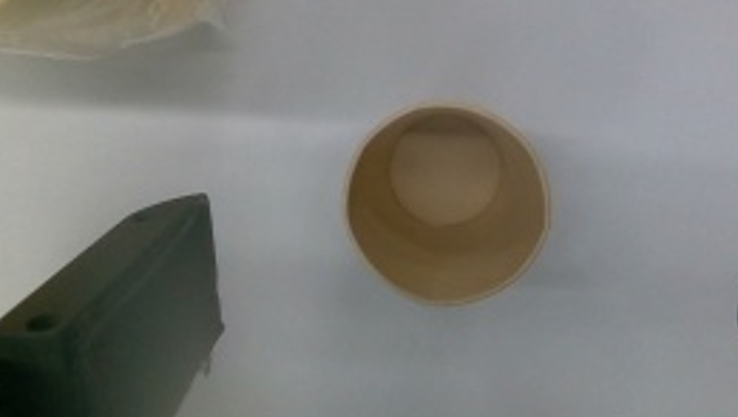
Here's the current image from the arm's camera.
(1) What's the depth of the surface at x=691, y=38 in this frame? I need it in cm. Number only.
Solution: 26.3
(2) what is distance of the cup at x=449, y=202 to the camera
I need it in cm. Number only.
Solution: 28.9
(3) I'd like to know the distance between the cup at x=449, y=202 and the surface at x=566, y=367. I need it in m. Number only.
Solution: 0.104
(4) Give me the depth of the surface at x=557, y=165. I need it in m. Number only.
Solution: 0.283
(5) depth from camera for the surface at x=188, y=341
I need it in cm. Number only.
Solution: 8.9
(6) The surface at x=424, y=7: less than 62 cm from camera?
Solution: yes
